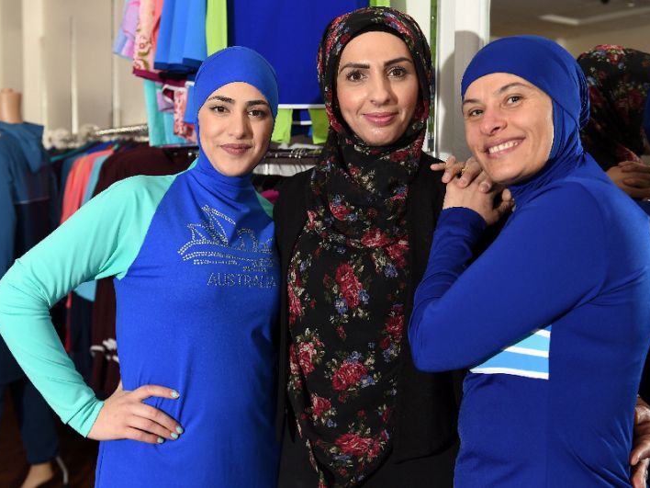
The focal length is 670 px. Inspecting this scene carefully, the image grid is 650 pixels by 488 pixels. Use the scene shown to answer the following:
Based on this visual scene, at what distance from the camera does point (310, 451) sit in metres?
1.39

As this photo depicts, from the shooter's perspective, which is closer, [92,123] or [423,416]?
[423,416]

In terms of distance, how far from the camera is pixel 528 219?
3.11 ft

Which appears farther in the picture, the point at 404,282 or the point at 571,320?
the point at 404,282

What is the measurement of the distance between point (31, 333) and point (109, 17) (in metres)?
3.98

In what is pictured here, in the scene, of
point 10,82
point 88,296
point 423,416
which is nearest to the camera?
point 423,416

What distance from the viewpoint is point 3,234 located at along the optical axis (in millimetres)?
2985

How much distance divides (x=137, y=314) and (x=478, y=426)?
69cm

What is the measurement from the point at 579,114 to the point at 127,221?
874mm

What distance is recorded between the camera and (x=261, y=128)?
1.44m

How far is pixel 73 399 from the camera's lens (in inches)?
54.2

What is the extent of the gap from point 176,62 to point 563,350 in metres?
1.83

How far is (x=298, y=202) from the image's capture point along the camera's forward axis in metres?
1.48

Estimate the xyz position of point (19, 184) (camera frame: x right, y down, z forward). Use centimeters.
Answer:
(-143, -28, 316)

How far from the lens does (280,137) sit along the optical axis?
2.20 m

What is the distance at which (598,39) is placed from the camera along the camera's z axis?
890cm

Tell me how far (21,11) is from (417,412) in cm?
603

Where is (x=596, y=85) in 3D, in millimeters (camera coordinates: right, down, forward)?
(698, -409, 1719)

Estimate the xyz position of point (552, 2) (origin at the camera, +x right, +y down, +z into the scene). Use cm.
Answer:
(246, -262, 725)

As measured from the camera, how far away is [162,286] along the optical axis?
4.36ft

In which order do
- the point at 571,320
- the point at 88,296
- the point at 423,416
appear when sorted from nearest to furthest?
the point at 571,320, the point at 423,416, the point at 88,296

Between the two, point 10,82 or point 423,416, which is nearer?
point 423,416

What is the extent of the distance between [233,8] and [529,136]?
1557 millimetres
